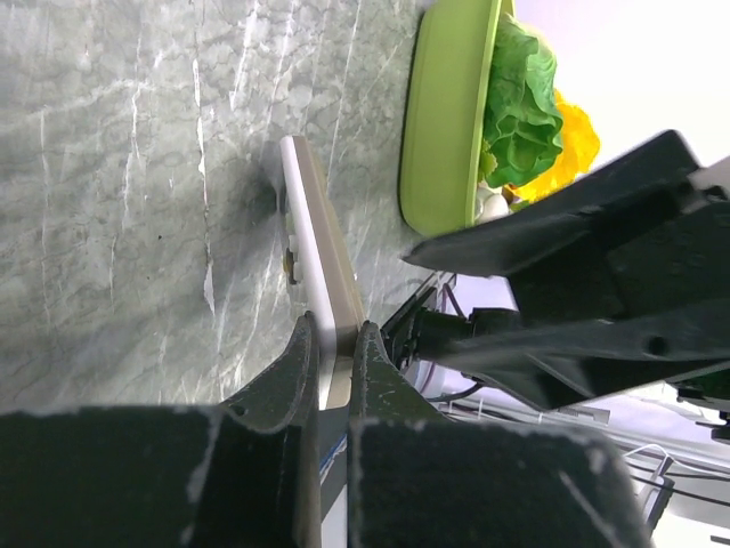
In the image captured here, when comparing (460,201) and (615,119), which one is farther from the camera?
(615,119)

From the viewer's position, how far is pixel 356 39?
315 mm

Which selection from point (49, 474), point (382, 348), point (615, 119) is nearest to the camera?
point (49, 474)

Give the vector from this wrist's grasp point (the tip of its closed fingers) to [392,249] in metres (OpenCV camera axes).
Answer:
(0.036, -0.046, 0.313)

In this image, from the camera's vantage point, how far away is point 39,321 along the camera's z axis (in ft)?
0.45

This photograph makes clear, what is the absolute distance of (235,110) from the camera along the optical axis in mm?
207

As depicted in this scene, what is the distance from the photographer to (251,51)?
0.21 m

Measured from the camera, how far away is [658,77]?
630 millimetres

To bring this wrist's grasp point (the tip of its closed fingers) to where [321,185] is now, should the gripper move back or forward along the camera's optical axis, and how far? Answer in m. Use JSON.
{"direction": "forward", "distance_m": 0.046}

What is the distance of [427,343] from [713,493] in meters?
0.48

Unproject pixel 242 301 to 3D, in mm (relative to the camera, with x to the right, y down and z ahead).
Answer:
(-63, 13, 233)

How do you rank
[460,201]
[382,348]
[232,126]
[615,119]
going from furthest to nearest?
1. [615,119]
2. [460,201]
3. [232,126]
4. [382,348]

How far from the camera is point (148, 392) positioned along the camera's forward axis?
0.18m

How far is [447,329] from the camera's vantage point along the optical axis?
0.53 meters

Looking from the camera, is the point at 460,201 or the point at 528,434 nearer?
the point at 528,434

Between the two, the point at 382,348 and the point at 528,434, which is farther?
the point at 382,348

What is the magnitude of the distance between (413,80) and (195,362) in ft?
1.13

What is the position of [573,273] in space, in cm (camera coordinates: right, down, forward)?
(10.0, -0.2, 21.2)

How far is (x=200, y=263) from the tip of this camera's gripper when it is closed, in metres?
0.09

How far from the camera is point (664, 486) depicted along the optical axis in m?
0.63

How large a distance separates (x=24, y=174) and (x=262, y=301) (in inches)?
5.44

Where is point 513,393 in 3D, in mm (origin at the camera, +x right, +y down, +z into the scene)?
(67, 52, 199)

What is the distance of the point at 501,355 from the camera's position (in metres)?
0.17

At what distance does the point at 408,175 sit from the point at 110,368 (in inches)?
13.05

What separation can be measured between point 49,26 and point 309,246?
10.1cm

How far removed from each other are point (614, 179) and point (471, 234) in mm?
65

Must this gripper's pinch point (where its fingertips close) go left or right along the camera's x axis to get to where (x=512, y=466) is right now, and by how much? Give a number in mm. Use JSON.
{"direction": "right", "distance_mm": 17}
